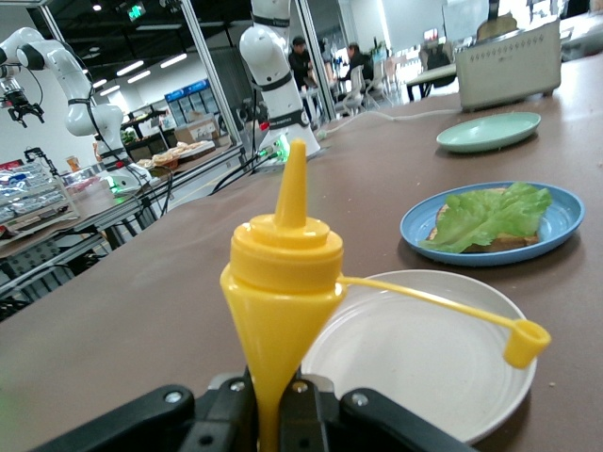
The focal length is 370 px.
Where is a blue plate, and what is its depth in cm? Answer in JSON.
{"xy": [563, 216], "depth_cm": 40.7}
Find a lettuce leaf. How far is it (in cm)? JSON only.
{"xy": [478, 216], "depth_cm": 40.9}
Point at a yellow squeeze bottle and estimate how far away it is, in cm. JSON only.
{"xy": [281, 287], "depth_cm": 11.4}
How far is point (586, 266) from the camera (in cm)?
34.0
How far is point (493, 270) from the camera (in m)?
0.376
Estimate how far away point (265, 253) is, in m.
0.113
